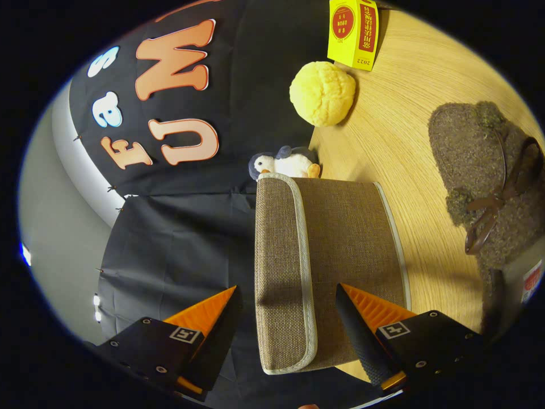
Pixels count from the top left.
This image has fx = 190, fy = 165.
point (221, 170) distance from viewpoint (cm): 94.9
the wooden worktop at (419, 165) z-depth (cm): 16.4
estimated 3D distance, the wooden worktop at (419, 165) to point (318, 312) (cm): 22.0
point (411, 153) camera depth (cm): 17.7
